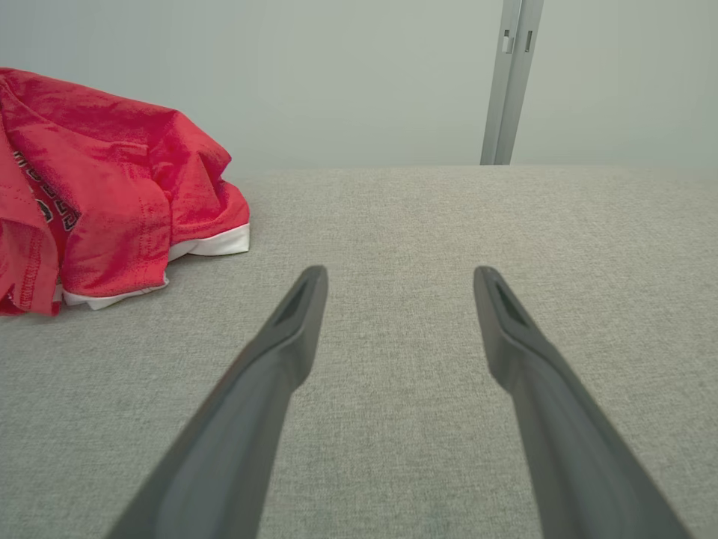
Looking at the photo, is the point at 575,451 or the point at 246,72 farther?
the point at 246,72

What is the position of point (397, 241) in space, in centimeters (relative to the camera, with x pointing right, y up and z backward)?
(3.1, 2.2, -29.1)

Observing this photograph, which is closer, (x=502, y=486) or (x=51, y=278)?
(x=502, y=486)

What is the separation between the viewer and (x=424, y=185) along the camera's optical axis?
370 millimetres

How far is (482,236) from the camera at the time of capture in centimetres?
29.3

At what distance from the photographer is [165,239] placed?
26.1 cm

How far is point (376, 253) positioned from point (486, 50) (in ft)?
1.72

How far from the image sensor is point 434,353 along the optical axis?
8.21 inches

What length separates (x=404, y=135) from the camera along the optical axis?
0.68 meters

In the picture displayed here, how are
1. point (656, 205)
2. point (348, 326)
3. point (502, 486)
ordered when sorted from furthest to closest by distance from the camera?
1. point (656, 205)
2. point (348, 326)
3. point (502, 486)

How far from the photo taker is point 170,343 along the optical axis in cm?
22.4

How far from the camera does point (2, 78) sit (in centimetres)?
22.4

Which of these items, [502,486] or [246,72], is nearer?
[502,486]

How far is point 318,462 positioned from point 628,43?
31.85 inches

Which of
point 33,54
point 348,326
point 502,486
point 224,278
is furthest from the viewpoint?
point 33,54

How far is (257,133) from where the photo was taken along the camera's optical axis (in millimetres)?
662

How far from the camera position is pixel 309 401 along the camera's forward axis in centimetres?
19.1

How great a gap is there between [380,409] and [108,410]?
138mm

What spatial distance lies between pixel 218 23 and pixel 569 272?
59.7 cm

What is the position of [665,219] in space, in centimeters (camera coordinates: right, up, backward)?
(28.0, 4.5, -30.7)

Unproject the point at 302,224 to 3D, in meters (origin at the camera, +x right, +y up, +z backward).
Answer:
(-0.048, 0.038, -0.317)

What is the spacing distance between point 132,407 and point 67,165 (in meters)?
0.15

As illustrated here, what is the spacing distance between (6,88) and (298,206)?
0.21 metres
